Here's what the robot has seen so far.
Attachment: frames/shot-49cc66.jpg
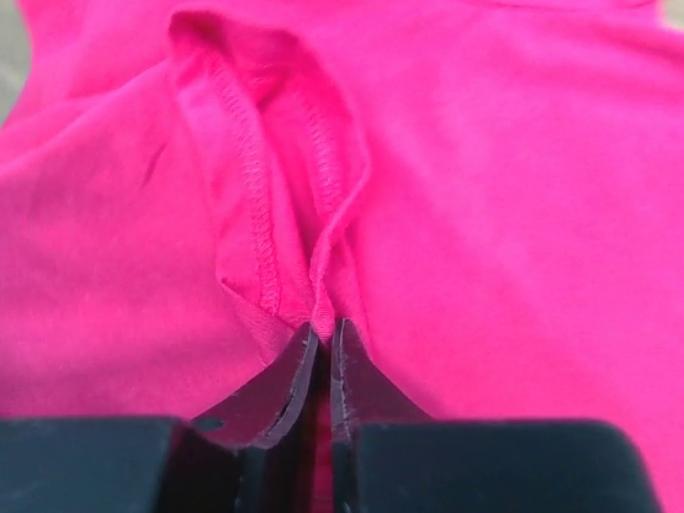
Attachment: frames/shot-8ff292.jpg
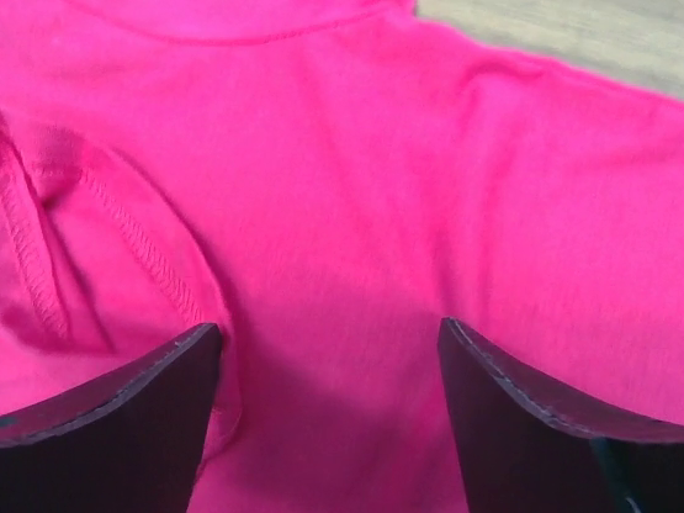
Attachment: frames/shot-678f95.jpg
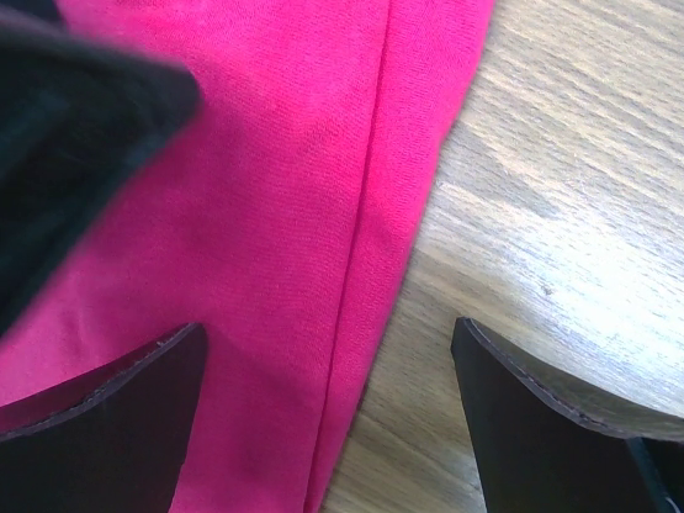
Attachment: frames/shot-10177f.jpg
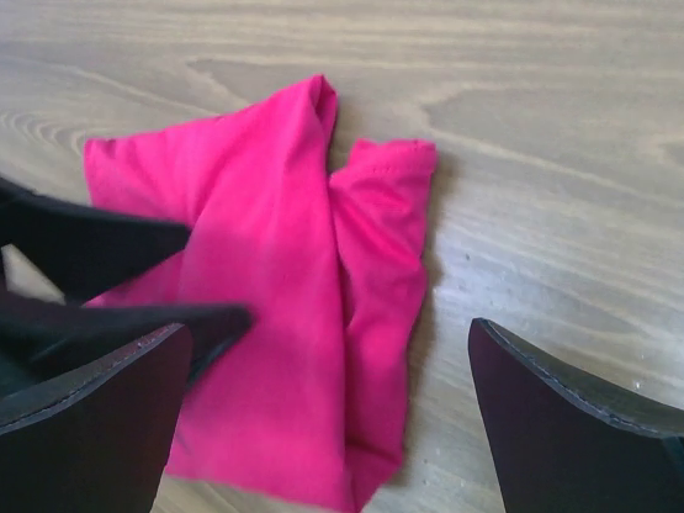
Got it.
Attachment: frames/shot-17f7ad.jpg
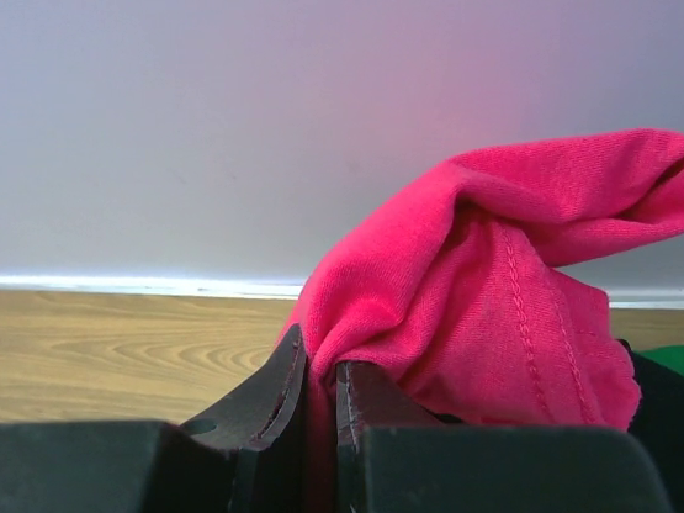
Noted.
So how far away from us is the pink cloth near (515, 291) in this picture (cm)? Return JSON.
{"value_cm": 12.3}
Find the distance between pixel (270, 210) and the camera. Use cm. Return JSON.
{"value_cm": 35.2}
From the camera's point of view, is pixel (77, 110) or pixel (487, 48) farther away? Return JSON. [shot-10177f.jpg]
{"value": "pixel (77, 110)"}
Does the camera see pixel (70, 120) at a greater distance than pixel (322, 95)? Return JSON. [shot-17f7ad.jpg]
{"value": true}
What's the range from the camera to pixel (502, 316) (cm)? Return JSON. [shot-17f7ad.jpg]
{"value_cm": 12.3}
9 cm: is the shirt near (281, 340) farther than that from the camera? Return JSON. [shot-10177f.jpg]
{"value": true}
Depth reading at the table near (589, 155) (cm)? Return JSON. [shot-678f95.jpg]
{"value_cm": 14.3}
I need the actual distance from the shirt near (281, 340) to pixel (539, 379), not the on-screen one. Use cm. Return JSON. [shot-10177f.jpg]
{"value_cm": 14.4}
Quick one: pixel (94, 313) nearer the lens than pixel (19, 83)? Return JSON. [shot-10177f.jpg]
{"value": true}
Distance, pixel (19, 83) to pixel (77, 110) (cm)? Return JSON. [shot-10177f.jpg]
{"value_cm": 11.8}
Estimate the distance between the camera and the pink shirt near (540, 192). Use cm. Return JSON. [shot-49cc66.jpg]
{"value_cm": 16.9}
